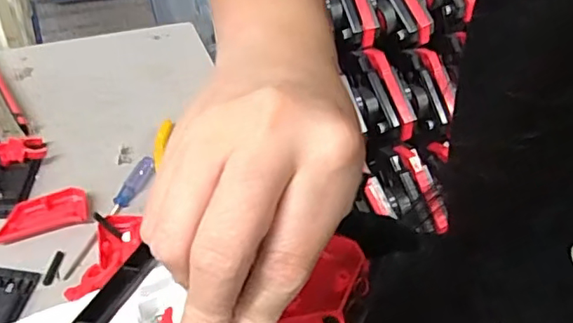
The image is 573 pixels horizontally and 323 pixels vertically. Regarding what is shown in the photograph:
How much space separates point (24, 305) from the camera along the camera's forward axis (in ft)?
1.264

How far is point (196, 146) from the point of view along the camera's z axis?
0.183m

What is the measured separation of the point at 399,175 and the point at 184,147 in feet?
1.973

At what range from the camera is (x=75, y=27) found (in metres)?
2.014

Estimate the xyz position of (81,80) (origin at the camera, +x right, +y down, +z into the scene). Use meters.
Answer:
(-0.206, -0.082, 0.556)

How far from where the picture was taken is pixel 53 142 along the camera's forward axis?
0.497 metres

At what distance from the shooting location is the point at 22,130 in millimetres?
494

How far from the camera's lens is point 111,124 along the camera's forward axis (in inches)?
20.29

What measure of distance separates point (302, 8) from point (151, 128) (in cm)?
29.7

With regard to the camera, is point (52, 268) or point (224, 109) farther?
point (52, 268)

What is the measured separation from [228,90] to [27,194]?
12.42 inches

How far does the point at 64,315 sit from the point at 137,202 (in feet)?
0.427

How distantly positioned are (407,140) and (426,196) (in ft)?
0.281

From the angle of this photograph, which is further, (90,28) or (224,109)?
(90,28)

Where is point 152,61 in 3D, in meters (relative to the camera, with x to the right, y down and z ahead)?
(-0.143, -0.107, 0.589)

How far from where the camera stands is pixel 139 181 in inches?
18.16

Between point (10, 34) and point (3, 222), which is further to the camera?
point (10, 34)

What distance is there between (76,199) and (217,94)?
29.2 cm

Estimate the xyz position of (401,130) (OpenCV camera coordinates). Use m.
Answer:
(0.164, -0.043, 0.778)

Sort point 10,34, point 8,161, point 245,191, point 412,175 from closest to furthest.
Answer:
point 245,191 < point 8,161 < point 10,34 < point 412,175

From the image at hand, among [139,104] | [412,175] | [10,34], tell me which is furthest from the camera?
[412,175]

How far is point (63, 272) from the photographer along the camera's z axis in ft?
1.323

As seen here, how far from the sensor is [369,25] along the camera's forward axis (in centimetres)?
78.5
